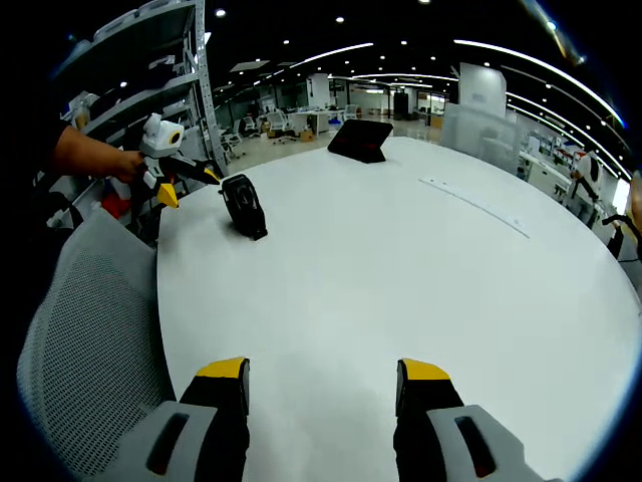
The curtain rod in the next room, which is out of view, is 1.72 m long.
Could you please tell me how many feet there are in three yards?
There are 9 feet in three yards.

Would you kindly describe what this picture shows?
A wide-angle view looks across a white table with a few dark objects and a thin strip on it, with a two-fingered gripper in the foreground, another hand-held gripper at the left, and an office with shelves and chairs behind.

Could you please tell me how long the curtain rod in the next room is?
The curtain rod is 1.72 m long.

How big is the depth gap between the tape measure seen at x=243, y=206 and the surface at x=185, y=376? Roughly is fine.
Estimated 15 cm.

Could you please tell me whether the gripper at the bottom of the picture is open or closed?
It is open.

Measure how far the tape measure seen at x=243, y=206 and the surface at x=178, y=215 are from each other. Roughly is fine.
I'd say 28 cm.

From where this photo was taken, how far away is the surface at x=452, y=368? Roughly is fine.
Close to 14 cm.

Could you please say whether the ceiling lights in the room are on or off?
The ceiling lights are on.

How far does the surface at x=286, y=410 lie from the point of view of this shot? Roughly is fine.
It's 13 cm away.

